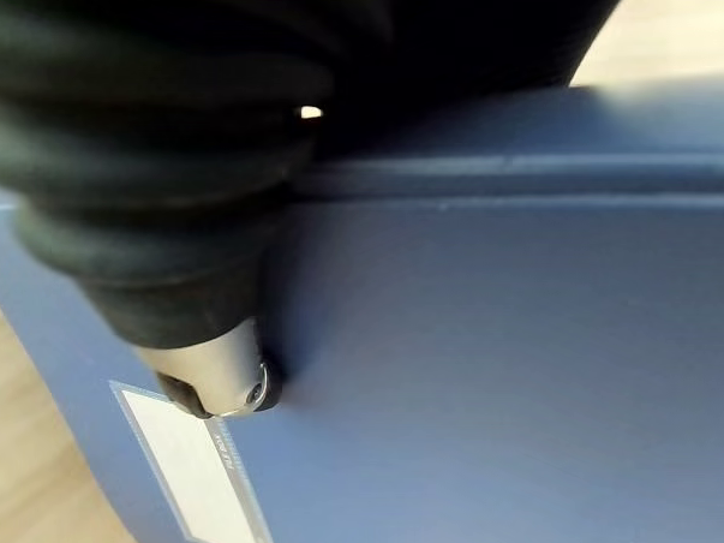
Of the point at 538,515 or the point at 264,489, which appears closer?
the point at 538,515

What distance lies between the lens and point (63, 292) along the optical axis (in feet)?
0.40

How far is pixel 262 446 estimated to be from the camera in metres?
0.12

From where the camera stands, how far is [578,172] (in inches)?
2.30

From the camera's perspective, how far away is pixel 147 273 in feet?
0.20

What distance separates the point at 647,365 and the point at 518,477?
0.04 metres

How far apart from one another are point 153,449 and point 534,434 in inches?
5.89

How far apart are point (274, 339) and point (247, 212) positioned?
0.04 m

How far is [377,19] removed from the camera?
0.07m

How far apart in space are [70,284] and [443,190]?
0.399 ft

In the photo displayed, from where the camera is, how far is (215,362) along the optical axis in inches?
3.25

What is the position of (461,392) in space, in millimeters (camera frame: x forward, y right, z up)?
(83, 22, -27)

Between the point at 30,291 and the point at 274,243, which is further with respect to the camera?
the point at 30,291

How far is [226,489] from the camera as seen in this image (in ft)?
0.47

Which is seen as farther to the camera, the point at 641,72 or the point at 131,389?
the point at 641,72

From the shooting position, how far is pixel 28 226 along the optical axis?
0.06m

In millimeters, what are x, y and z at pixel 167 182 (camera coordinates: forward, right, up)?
(53, -28, 13)

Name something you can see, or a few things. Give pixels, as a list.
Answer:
- white label [198,470]
